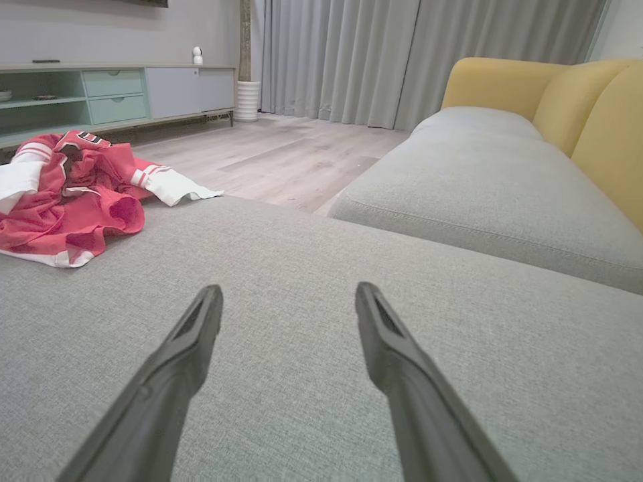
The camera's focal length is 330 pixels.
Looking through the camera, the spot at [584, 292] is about 351 millimeters away.
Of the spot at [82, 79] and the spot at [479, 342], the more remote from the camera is the spot at [82, 79].
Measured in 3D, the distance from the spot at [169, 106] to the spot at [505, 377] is 2757 millimeters.
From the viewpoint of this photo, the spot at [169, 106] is 2419 millimeters away.
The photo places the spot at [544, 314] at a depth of 294 millimeters.
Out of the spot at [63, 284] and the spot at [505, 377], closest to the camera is the spot at [505, 377].
